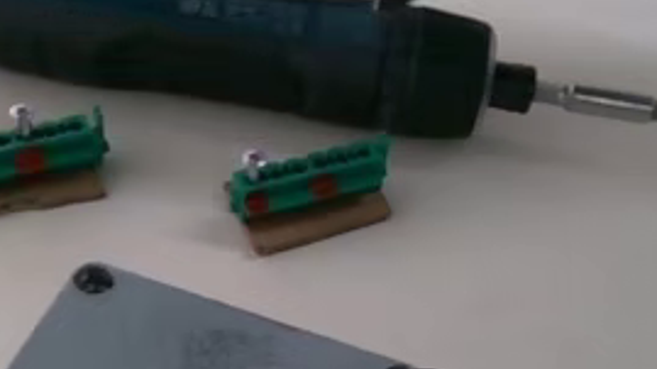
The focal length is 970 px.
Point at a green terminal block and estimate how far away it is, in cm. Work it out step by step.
Location: (272, 184)
Opposite edges: (230, 195), (386, 165)
Apparent size = √((386 - 230)² + (195 - 165)²) = 159 px
Real size ≈ 4.6 cm
Distance = focal length × real size / apparent size = 970 × 4.6 / 159 = 28.1 cm
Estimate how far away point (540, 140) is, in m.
0.316
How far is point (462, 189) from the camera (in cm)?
29.6
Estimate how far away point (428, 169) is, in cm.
29.9
